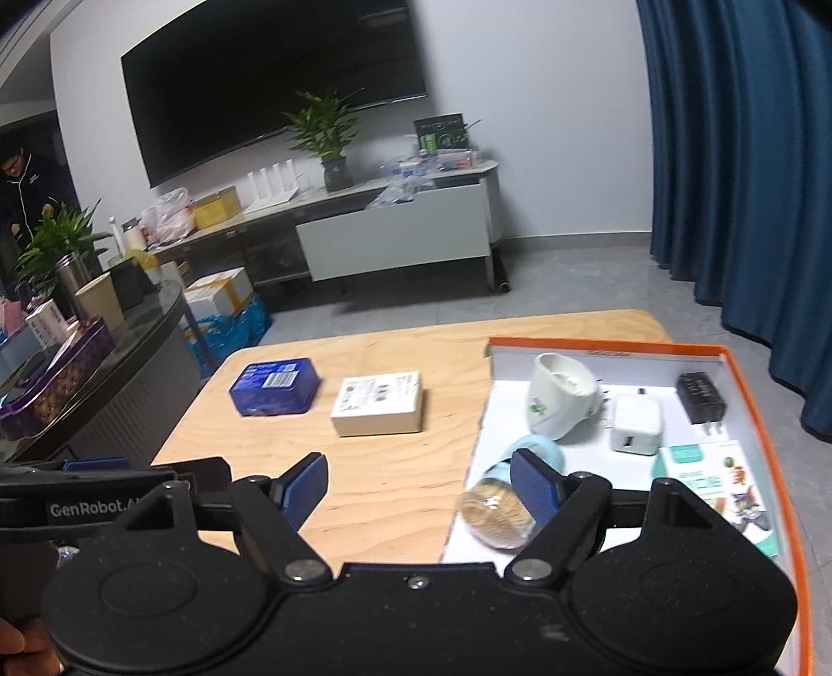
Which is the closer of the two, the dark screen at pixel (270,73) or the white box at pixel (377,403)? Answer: the white box
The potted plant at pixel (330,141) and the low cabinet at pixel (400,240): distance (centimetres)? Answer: 47.7 cm
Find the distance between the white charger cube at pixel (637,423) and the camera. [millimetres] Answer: 254 mm
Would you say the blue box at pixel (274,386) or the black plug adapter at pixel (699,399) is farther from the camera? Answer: the blue box
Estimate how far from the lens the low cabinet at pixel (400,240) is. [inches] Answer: 45.9 in
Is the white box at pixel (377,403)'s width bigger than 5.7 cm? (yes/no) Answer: yes
